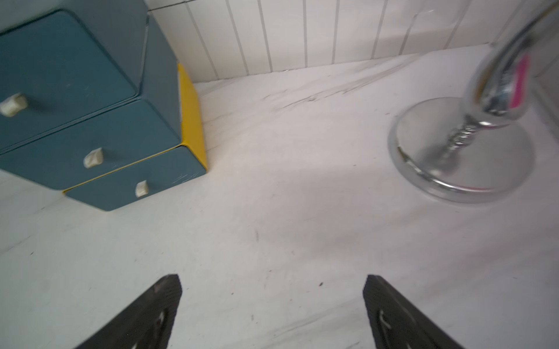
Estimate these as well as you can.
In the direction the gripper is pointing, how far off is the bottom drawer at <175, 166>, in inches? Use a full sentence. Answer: In the pointing direction, the distance still to close between the jaws and the bottom drawer at <175, 166> is 8 in.
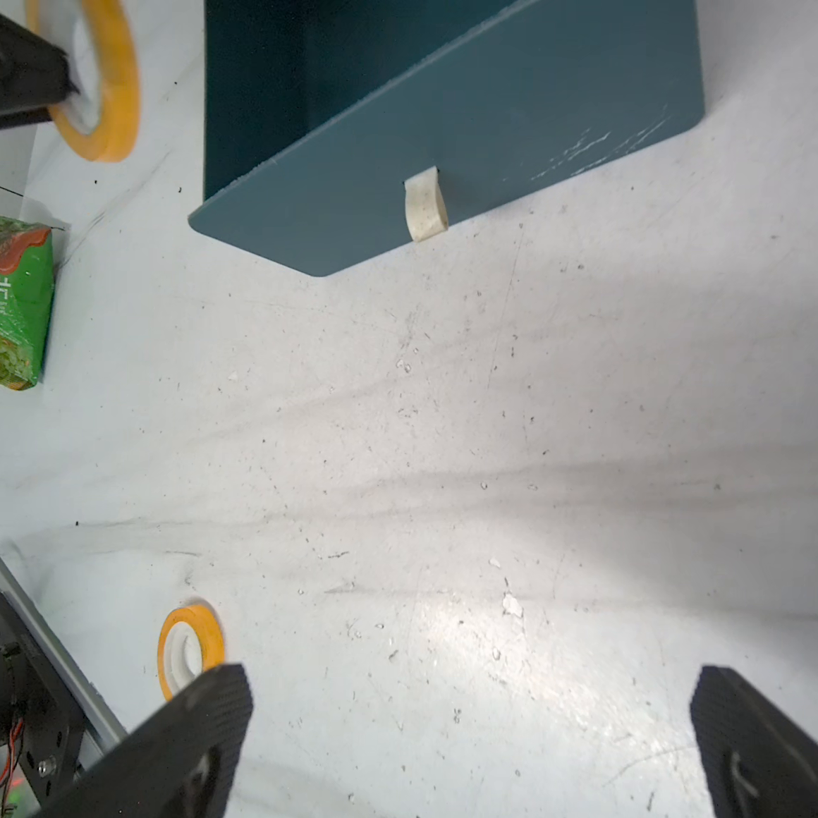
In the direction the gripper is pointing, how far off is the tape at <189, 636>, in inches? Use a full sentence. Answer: In the pointing direction, the distance still to close between the jaws and the tape at <189, 636> is 5 in.
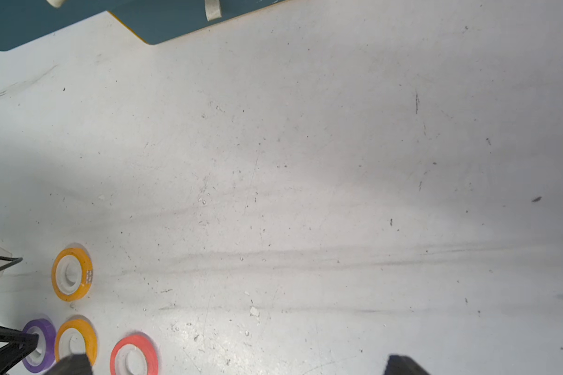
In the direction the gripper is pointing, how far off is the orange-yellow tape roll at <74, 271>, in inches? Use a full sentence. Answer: In the pointing direction, the distance still to close between the jaws and the orange-yellow tape roll at <74, 271> is 8 in.
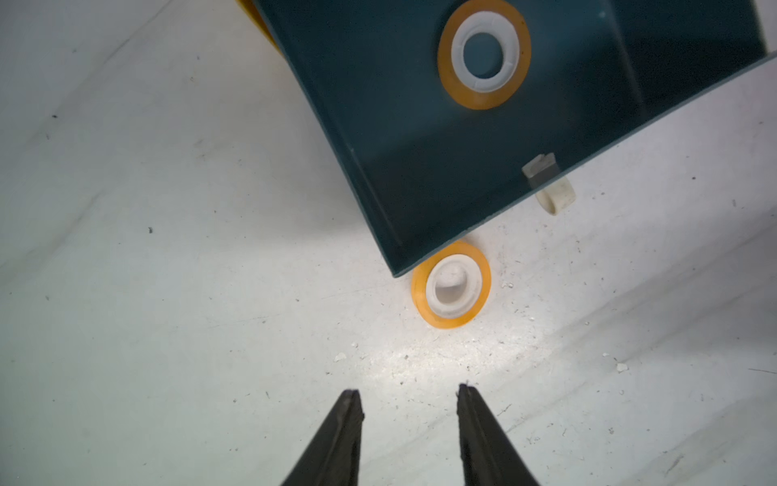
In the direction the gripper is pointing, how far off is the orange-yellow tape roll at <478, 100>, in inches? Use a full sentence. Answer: In the pointing direction, the distance still to close between the jaws and the orange-yellow tape roll at <478, 100> is 5 in.
